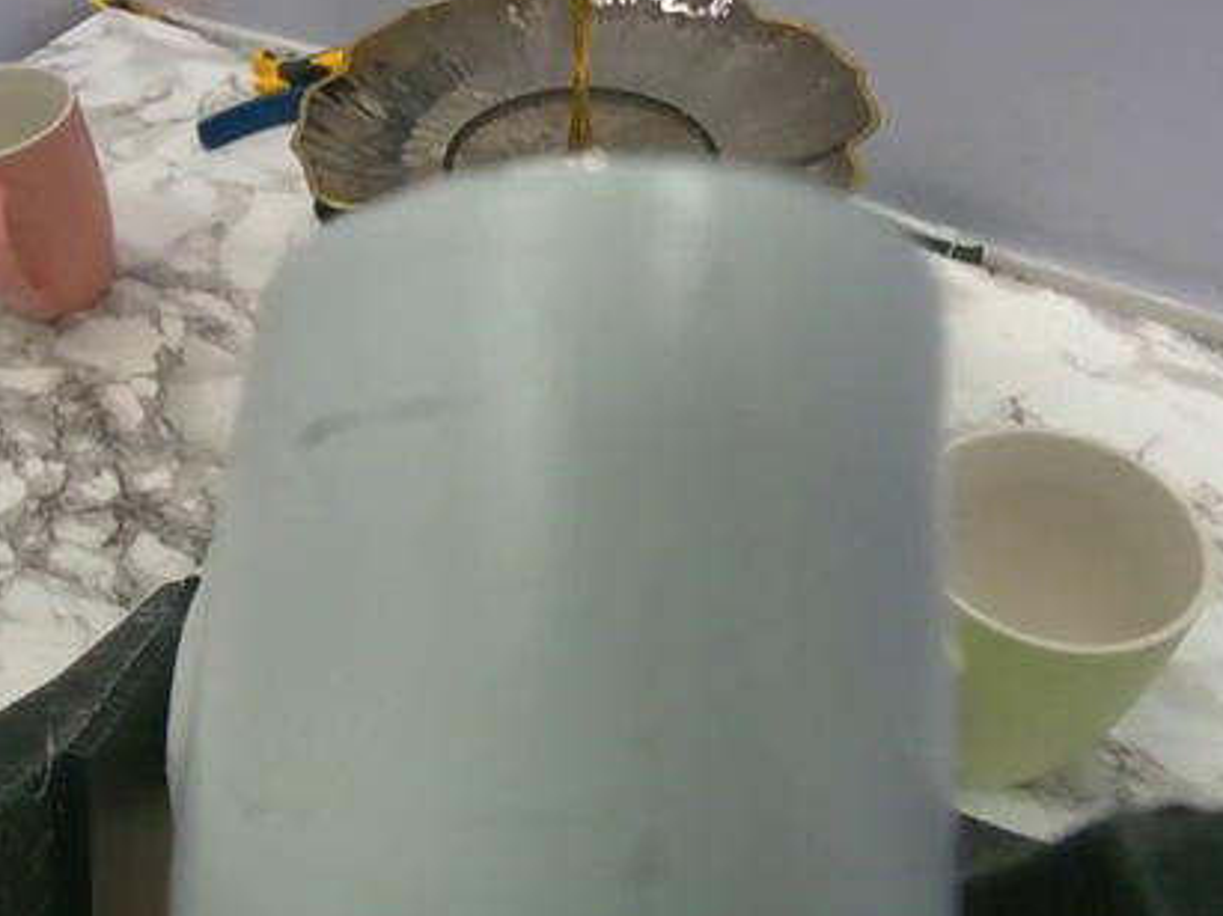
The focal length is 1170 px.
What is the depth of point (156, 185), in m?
0.659
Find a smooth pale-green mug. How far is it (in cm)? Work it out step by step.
Location: (1081, 557)
Opposite edges: (1074, 437), (1089, 743)
Size in pixels = √((1089 − 1074)² + (743 − 437)²) = 306 px
Actual size ≈ 9.0 cm
Distance = focal length × actual size / size in pixels = 1170 × 9.0 / 306 = 34.4 cm
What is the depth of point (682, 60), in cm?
45.0
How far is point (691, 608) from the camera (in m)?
0.080
